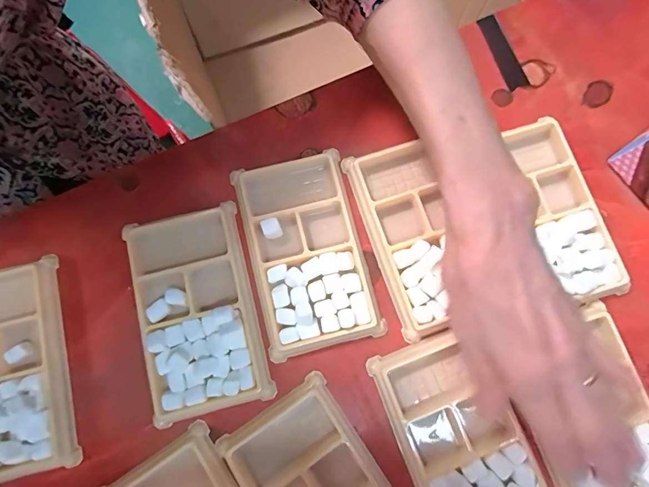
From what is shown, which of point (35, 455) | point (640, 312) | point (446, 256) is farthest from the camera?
point (640, 312)

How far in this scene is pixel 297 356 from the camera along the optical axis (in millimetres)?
258

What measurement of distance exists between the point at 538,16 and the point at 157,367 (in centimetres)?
39.6

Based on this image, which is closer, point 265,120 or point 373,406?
point 373,406

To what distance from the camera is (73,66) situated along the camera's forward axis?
0.38 m

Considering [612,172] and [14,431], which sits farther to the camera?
[612,172]

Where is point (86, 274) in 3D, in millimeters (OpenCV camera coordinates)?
(-165, 22, 265)

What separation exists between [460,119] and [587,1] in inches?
9.25

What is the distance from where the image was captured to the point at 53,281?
262 millimetres

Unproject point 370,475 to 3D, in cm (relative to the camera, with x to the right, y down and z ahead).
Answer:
(2.8, 14.3, 23.5)

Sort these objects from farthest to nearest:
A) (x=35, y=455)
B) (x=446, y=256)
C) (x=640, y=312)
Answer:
(x=640, y=312) → (x=35, y=455) → (x=446, y=256)

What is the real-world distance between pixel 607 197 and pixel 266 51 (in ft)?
2.16

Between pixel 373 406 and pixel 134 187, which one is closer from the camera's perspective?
pixel 373 406

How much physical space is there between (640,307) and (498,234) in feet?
0.52

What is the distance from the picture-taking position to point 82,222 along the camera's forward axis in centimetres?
27.5

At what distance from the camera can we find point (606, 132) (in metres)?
0.29

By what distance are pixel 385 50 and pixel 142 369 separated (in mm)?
251

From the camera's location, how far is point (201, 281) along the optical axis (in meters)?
0.26

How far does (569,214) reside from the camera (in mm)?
269

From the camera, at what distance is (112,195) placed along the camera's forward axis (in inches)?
10.98

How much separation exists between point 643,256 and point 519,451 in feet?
0.55

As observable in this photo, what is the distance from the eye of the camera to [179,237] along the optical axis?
270 millimetres

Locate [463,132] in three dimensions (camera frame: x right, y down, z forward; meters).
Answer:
(0.075, -0.060, 0.205)
